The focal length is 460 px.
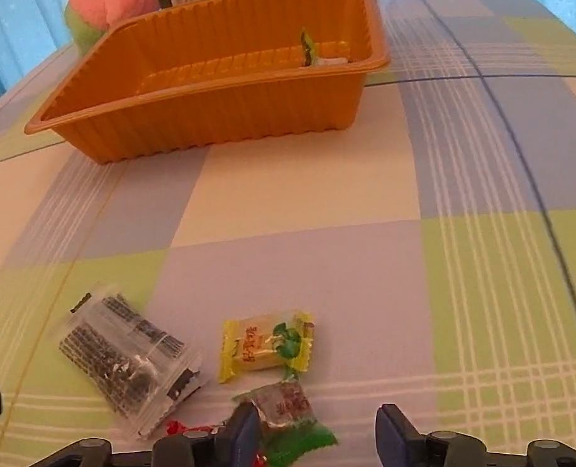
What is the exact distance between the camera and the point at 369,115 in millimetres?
343

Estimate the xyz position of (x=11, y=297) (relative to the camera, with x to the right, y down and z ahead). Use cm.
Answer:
(-18.7, 3.7, 27.7)

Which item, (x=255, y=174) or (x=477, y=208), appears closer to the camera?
(x=477, y=208)

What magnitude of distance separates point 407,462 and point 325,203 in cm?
20.1

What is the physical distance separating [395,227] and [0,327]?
251mm

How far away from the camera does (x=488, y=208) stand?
249 millimetres

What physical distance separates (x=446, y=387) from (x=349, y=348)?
4.6 cm

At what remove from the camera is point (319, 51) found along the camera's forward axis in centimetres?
43.2

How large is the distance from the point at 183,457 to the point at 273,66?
404 millimetres

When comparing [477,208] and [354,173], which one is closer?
[477,208]

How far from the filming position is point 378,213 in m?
0.26

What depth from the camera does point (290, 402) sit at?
0.565 feet

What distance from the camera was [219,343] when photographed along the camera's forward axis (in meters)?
0.22

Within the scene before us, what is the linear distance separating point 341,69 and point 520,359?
189 millimetres

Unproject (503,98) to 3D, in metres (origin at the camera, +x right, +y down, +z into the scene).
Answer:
(0.166, -0.112, 0.335)

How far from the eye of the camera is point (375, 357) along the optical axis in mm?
196

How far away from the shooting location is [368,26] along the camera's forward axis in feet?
1.03

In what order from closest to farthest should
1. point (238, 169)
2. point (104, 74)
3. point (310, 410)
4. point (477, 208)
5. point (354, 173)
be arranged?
point (310, 410) < point (477, 208) < point (354, 173) < point (238, 169) < point (104, 74)

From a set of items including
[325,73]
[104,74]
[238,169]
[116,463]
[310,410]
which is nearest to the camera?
[116,463]

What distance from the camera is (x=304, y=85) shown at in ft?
0.96

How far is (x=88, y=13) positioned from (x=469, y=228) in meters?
0.57

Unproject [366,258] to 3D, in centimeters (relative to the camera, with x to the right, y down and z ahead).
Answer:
(4.0, 1.2, 24.0)
